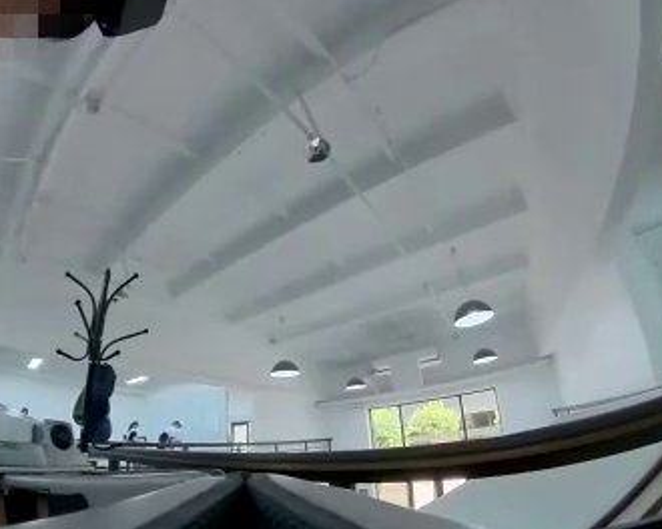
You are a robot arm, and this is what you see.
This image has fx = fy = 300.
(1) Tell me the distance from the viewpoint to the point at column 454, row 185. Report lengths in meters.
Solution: 4.36
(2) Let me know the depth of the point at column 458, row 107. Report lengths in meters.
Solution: 3.38
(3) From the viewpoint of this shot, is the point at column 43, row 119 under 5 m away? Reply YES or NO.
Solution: YES
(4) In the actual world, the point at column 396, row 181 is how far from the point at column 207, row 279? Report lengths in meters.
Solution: 3.31
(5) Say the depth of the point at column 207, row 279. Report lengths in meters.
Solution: 4.92
